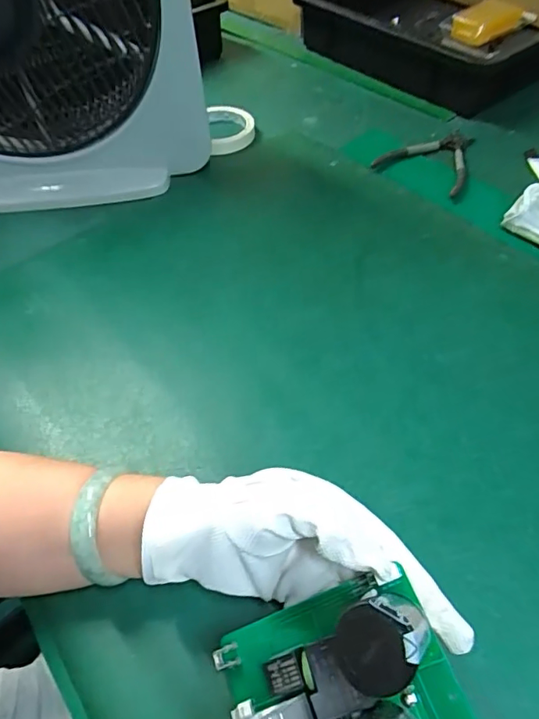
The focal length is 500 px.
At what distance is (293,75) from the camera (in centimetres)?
77.3

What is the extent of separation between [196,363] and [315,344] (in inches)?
4.17

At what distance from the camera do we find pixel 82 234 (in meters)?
0.548

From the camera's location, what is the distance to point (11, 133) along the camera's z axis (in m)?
0.554

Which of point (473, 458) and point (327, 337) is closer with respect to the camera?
point (473, 458)

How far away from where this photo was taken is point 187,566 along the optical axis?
27.6 centimetres

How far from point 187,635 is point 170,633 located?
0.011 metres

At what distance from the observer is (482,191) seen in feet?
1.882

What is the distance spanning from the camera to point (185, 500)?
27.3 cm

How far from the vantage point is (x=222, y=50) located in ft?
2.641

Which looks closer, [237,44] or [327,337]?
[327,337]

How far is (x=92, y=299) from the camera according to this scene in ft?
1.598

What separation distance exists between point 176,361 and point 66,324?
0.386ft

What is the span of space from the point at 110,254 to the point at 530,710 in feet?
1.635

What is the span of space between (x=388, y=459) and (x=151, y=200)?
15.80 inches

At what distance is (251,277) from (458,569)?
0.307m

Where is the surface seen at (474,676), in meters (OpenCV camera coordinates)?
(0.117, 0.181, 0.287)

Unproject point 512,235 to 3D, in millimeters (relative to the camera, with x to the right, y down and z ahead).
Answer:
(250, -127, 517)

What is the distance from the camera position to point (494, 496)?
1.148 ft

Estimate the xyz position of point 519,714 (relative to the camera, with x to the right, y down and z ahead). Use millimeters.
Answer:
(136, 194, 275)

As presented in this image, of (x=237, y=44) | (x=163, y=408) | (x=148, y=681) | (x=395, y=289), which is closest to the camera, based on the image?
(x=148, y=681)

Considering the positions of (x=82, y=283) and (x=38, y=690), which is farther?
(x=82, y=283)

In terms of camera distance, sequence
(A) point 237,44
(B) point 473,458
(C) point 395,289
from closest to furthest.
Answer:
(B) point 473,458
(C) point 395,289
(A) point 237,44
